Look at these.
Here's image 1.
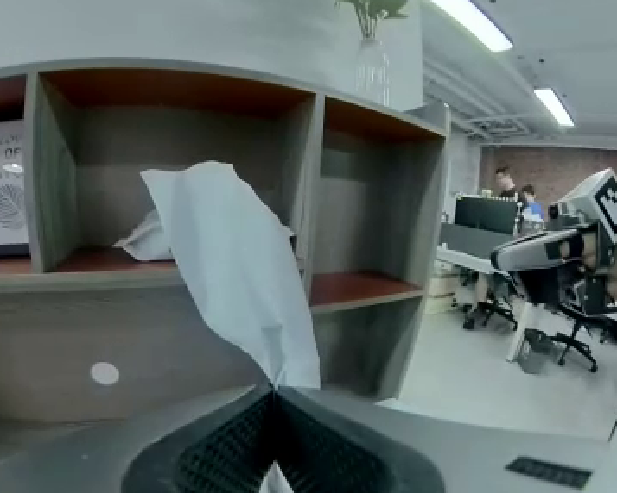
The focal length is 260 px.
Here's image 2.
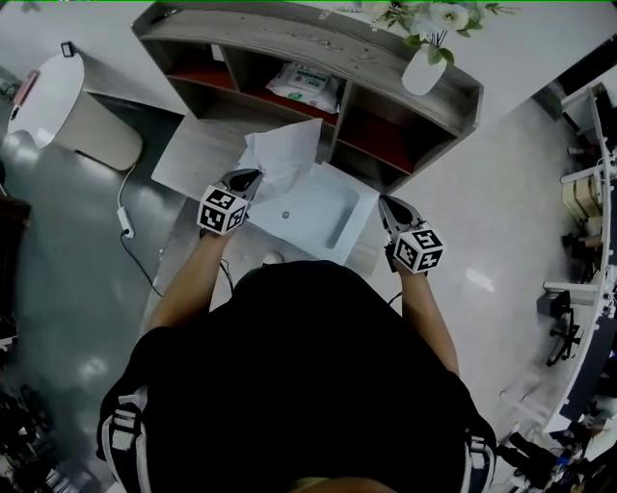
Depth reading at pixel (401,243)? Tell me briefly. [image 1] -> Approximately 51.3 cm.
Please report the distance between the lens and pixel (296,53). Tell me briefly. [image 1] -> Depth: 39.3 cm.
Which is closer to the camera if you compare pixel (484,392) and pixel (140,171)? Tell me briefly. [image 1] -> Pixel (140,171) is closer.
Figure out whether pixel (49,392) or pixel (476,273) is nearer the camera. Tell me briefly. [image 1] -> Pixel (49,392) is in front.
